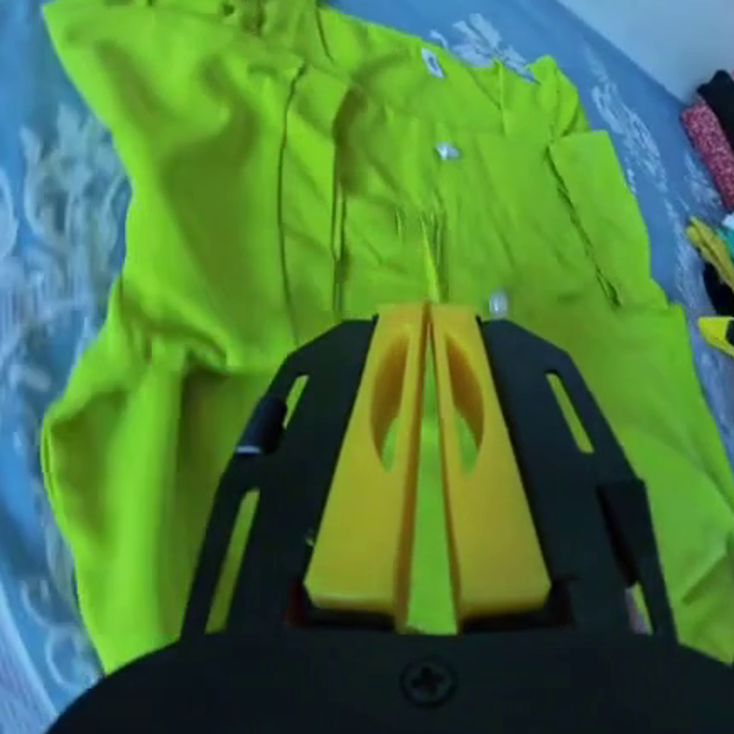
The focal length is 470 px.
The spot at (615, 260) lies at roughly 46.4 cm from the camera.
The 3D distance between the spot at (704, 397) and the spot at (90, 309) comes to 66.7 cm.
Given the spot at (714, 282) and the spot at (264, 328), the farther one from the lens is the spot at (714, 282).
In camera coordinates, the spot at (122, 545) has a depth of 16.8 cm.
